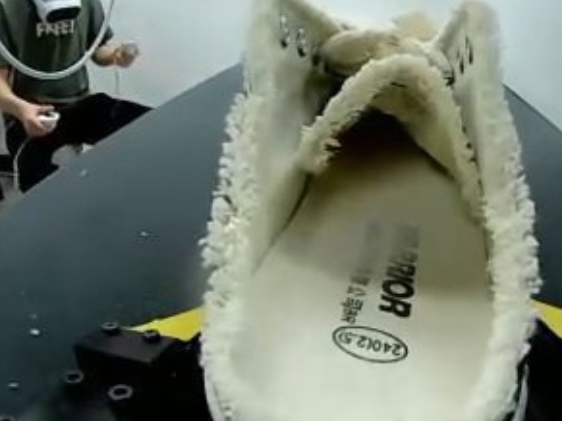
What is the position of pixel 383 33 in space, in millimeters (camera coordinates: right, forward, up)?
(46, 176, 84)

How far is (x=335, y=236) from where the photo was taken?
134 mm

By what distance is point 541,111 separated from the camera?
1.069ft

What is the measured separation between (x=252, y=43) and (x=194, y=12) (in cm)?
161.1

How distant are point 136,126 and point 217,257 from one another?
0.292m

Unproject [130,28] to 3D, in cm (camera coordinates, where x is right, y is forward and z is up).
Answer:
(-71.0, 159.5, 76.6)

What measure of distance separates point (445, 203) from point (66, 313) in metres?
0.153

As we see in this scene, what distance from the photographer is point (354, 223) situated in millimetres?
140

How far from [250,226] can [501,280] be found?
5.6 cm

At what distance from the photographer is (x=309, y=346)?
87 millimetres

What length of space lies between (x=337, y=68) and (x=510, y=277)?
12.6cm

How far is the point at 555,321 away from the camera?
0.078 meters

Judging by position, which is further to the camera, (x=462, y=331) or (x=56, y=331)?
(x=56, y=331)

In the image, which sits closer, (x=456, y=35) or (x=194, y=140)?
(x=456, y=35)

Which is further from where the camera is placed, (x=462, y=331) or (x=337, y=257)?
(x=337, y=257)

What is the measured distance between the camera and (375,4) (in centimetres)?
131.2

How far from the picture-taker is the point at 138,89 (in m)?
1.731

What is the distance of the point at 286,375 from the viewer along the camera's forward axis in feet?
0.252

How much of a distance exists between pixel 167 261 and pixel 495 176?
0.132 metres

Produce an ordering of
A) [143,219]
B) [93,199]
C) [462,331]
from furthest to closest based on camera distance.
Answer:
[93,199]
[143,219]
[462,331]

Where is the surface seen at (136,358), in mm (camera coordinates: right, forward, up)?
(-30, 74, -29)

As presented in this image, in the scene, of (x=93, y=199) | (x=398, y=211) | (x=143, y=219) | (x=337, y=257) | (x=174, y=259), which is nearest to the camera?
(x=337, y=257)

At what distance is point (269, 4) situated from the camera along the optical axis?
0.380 ft
